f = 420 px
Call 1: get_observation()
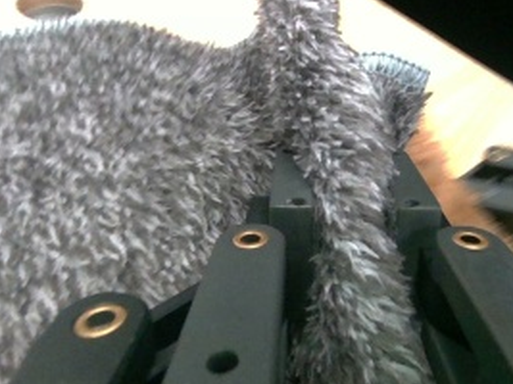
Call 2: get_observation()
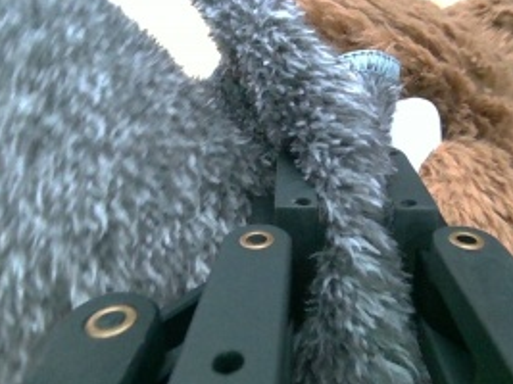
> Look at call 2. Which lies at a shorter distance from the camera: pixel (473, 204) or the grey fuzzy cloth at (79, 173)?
the grey fuzzy cloth at (79, 173)
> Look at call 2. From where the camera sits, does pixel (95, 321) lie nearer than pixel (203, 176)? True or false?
true
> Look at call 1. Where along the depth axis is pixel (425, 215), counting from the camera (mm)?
81 mm
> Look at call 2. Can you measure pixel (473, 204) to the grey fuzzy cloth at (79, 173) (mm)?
116 mm
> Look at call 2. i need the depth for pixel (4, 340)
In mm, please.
87 mm
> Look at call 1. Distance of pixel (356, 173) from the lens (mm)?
88 mm
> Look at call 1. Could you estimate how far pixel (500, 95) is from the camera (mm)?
329 mm
